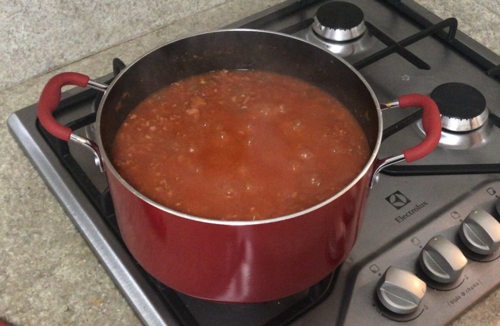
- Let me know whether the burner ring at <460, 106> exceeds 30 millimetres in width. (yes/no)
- Yes
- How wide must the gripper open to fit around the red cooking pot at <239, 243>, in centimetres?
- That'd be about 24.0 centimetres.
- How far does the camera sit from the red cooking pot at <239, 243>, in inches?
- Maybe 27.1 inches.
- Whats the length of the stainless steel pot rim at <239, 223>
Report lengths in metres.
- Around 0.237 metres, longest side.
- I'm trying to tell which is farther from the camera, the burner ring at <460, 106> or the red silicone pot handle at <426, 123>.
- The burner ring is the more distant one.
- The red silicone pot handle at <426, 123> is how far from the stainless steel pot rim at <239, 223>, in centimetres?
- Around 21.5 centimetres.
